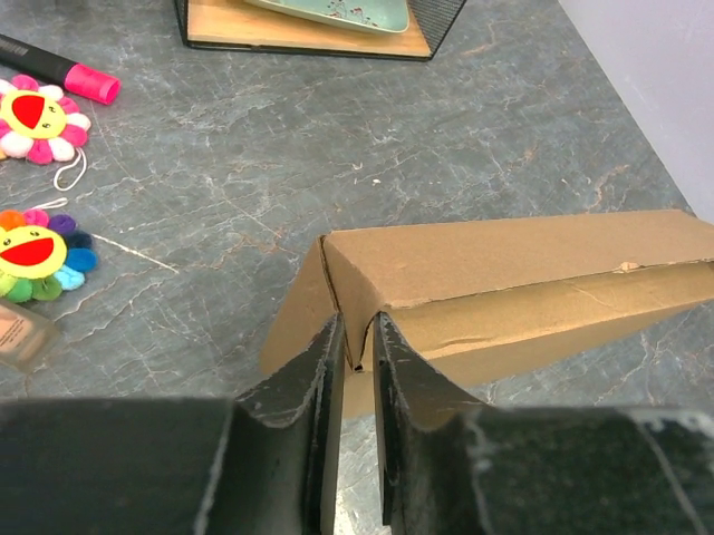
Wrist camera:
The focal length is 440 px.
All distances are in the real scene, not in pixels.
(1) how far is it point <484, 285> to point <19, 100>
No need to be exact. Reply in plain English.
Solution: The distance of point <484, 285> from point <19, 100> is about 36 cm.
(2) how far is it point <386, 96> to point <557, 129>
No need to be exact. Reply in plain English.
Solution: The distance of point <386, 96> from point <557, 129> is about 26 cm.
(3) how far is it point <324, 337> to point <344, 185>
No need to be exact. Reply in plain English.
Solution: The distance of point <324, 337> from point <344, 185> is about 32 cm.
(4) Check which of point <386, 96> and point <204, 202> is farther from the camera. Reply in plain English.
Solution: Of point <386, 96> and point <204, 202>, the more remote from the camera is point <386, 96>.
